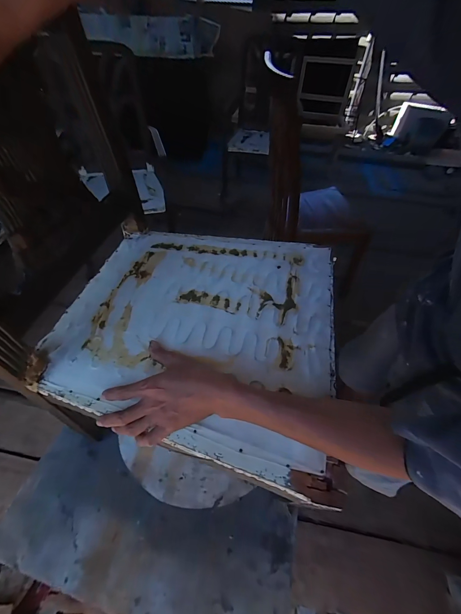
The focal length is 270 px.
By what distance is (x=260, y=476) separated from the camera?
0.346 m

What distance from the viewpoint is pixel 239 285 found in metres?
0.510

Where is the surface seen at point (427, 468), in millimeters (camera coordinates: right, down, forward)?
(191, 156, 267)

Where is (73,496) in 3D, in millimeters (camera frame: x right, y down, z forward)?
(-369, 444, 646)

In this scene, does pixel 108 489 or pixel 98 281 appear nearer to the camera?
pixel 98 281

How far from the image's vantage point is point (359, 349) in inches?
33.86

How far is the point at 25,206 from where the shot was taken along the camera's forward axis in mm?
352

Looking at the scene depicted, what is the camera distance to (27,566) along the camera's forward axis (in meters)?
0.575

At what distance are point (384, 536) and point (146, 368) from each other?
112.9 cm

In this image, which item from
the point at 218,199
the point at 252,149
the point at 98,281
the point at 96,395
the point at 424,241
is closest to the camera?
the point at 96,395

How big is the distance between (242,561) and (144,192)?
5.145 feet

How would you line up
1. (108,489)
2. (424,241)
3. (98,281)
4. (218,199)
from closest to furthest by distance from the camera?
(98,281), (108,489), (424,241), (218,199)

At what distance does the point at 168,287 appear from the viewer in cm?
49.6

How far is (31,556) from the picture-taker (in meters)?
0.582

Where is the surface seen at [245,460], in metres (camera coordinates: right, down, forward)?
(0.020, 0.199, 0.356)

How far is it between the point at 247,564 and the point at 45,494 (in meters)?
0.493

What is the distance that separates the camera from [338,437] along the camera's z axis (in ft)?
1.025

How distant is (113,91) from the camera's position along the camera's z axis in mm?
1437

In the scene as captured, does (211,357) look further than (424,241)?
No

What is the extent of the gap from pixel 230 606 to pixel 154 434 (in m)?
0.487

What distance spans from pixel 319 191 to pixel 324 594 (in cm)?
171.7

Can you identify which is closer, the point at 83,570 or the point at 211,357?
the point at 211,357

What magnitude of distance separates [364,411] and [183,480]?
1.781 feet
